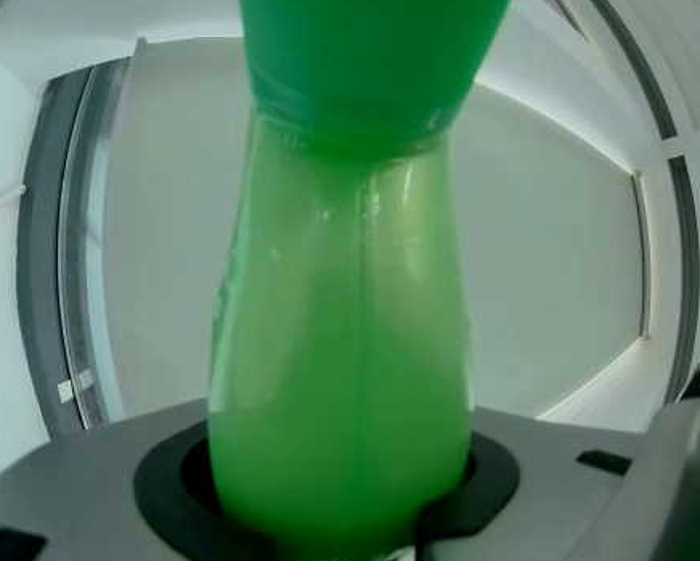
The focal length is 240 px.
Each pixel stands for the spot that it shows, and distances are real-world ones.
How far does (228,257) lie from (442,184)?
323mm

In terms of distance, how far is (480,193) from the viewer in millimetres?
382

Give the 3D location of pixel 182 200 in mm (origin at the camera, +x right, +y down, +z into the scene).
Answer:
(-203, -98, 246)

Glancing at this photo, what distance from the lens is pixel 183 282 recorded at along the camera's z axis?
25.3 cm

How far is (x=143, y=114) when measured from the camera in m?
0.216

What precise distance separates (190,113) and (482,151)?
47.0cm

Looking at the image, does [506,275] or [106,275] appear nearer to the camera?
[106,275]

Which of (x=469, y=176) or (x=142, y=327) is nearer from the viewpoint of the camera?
(x=142, y=327)

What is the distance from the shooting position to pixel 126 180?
0.219m

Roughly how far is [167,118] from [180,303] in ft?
0.804

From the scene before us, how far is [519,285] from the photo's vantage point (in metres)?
0.425

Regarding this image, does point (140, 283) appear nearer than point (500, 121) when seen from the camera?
Yes

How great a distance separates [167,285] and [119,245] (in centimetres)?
8.4

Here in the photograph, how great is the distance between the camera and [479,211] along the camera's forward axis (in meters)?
0.382

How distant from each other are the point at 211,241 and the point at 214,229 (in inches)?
0.64

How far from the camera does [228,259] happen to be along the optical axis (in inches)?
10.65

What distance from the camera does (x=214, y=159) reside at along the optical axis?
255 millimetres

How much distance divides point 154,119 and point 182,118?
0.039 metres

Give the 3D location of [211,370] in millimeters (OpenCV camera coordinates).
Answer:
(-173, 115, 267)

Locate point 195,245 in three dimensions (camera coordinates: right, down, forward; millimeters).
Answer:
(-185, -42, 255)

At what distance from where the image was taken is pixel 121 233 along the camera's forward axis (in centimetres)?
22.3
